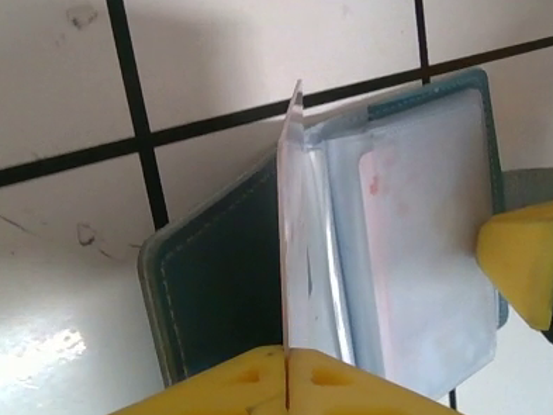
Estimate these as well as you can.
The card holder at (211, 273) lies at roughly 12 centimeters from the camera.
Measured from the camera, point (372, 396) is 7 centimeters away.
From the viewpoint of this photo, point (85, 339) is 13 centimeters away.
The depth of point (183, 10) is 13 centimeters.
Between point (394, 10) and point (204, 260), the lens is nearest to point (204, 260).
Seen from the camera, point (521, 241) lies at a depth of 17 centimeters.
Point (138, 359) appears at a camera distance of 14 centimeters.
